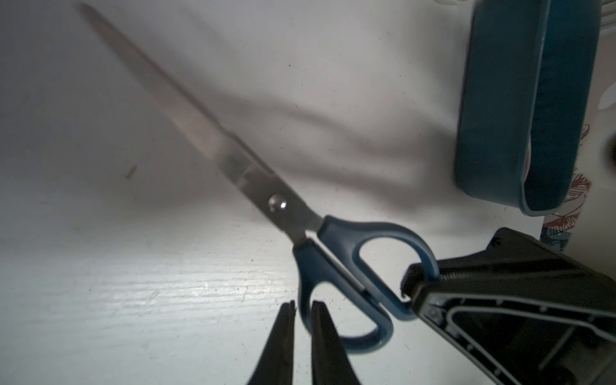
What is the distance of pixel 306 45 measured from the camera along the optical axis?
0.498 ft

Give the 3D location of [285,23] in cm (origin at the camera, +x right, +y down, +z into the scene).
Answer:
(-1.3, -10.2, 14.3)

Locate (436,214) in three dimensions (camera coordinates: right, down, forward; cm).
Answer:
(15.8, 2.9, 25.8)

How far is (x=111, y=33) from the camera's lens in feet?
0.34

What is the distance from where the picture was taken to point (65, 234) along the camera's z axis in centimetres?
10.5

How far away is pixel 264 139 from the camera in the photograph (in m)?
0.15

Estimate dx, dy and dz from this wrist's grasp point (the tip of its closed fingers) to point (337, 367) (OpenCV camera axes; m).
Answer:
(0.009, -0.003, -0.034)

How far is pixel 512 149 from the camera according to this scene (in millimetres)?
204

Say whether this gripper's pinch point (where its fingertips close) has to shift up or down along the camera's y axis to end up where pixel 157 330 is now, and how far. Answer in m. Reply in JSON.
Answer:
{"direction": "down", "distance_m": 0.030}

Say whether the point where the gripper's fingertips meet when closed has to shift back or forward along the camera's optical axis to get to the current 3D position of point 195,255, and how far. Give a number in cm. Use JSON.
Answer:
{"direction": "forward", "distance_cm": 4.0}

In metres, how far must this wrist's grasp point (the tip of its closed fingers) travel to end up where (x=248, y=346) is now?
0.10

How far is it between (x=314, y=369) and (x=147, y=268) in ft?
0.36

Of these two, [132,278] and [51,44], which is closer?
[51,44]

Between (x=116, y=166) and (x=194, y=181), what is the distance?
0.04 m

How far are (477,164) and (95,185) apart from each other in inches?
12.65

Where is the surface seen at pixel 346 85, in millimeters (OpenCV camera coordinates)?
(33, -77, 172)

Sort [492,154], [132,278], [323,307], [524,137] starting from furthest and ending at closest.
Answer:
[492,154]
[524,137]
[132,278]
[323,307]

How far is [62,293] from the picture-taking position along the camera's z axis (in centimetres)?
10.7

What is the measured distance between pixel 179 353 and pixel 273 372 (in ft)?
0.38

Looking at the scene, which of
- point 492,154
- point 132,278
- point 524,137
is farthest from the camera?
point 492,154

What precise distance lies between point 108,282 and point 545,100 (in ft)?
1.51

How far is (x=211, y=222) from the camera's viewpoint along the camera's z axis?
13.7 cm

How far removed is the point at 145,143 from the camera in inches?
4.56

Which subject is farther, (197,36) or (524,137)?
(524,137)

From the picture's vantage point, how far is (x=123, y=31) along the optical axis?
106 millimetres

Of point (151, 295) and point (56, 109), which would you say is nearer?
point (56, 109)

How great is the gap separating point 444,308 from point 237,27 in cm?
17.9
